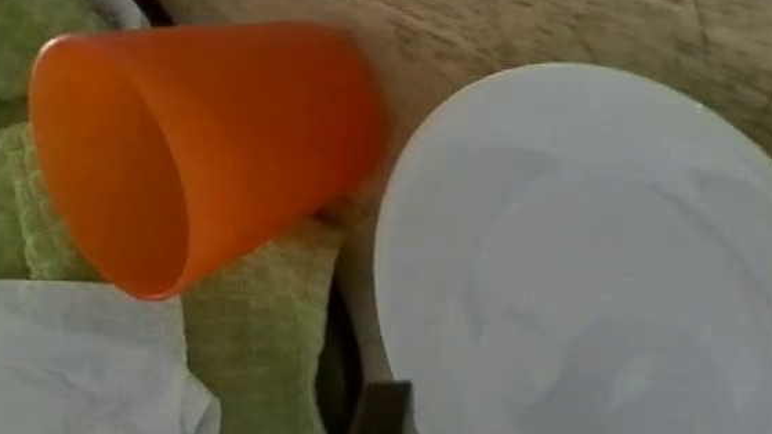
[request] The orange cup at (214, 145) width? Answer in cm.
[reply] The orange cup at (214, 145): about 6.8cm.
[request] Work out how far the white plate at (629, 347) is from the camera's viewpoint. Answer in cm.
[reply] Approximately 28.7cm.
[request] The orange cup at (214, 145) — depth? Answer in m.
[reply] Approximately 0.265m.
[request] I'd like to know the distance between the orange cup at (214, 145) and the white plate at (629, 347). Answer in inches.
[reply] ~4.9in
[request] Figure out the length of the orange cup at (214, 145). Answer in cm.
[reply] Maybe 10.5cm.
